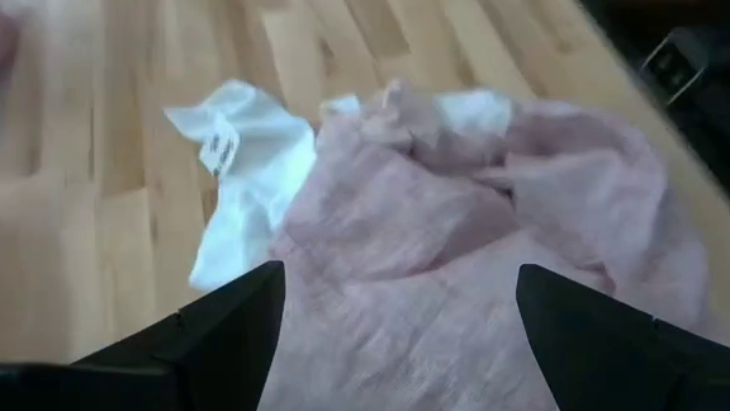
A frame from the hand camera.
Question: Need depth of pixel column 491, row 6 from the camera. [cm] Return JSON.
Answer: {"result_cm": 42.9}

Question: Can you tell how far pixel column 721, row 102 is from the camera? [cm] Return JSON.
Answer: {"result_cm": 37.5}

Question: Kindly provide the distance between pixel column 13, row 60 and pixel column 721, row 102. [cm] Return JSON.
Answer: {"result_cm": 69.3}

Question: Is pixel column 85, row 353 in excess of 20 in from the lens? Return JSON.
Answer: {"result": false}

